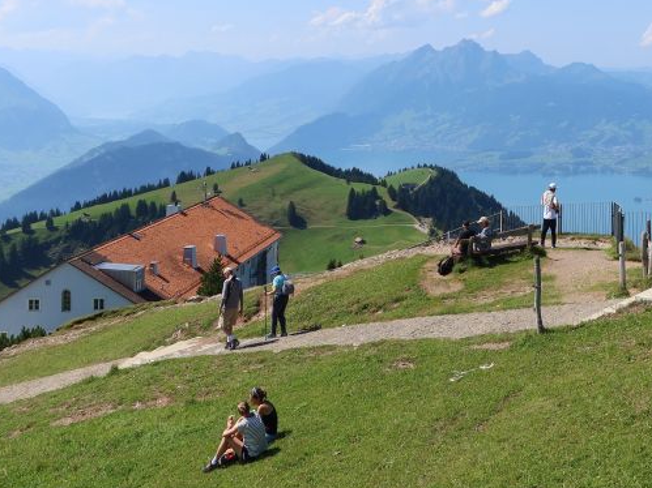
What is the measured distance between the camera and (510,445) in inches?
515

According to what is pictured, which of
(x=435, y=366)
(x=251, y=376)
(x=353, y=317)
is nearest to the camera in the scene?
(x=435, y=366)

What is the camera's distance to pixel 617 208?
2772 cm

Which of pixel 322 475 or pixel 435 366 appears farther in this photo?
pixel 435 366

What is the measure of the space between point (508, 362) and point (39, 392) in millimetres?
20061

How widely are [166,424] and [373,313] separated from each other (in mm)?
10285

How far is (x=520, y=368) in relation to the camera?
17.1 m

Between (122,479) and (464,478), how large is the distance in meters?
8.17

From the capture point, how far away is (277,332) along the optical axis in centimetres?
2903

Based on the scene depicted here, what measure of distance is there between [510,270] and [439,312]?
4333mm

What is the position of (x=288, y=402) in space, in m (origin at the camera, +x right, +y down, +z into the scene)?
(-0.88, 3.99, 19.42)

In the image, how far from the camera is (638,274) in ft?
80.5

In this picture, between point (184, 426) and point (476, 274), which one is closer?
point (184, 426)

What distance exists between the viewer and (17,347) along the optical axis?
4741 cm

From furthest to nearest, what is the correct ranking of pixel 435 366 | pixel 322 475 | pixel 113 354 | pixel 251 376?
pixel 113 354 > pixel 251 376 > pixel 435 366 > pixel 322 475

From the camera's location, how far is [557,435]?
41.7 feet

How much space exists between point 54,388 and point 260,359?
10039mm

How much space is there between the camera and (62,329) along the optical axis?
49147mm

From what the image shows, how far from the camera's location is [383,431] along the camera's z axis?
51.9ft

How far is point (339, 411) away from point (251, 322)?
15663 mm

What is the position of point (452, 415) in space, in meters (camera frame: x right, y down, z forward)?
(2.66, 3.55, 15.56)

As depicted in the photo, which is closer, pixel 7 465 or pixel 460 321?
pixel 7 465

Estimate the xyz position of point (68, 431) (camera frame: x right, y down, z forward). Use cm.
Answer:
(-670, 493, 2111)
